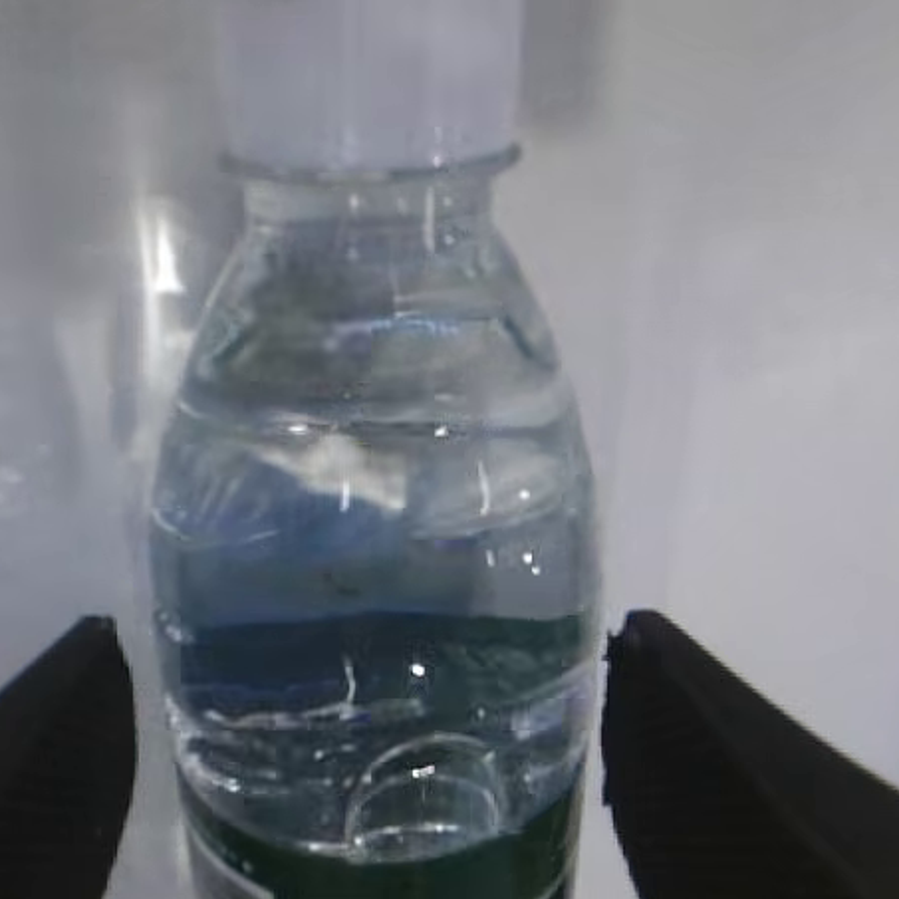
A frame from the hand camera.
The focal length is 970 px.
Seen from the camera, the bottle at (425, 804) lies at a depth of 5 in.
